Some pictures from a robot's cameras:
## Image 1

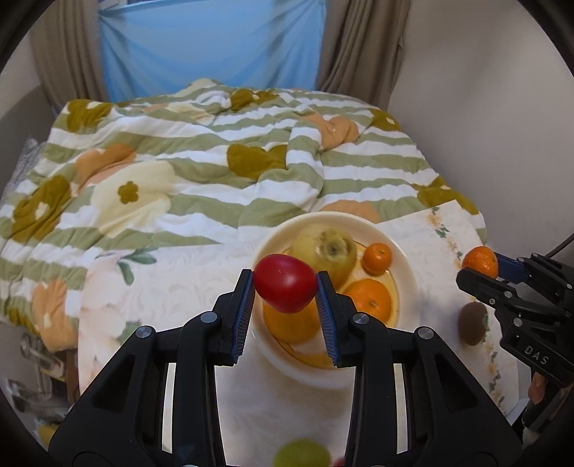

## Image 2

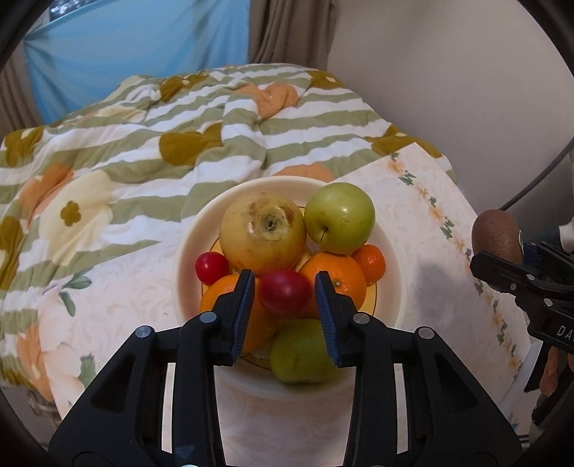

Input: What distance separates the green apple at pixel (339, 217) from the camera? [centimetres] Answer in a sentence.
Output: In camera coordinates, the green apple at pixel (339, 217) has a depth of 14.8 cm.
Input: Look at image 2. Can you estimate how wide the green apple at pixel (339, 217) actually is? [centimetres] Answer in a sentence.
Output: The span of the green apple at pixel (339, 217) from edge to edge is 5.3 cm.
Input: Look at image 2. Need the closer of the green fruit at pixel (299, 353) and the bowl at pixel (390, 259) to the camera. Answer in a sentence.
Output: Between the green fruit at pixel (299, 353) and the bowl at pixel (390, 259), the one closer to the camera is the green fruit.
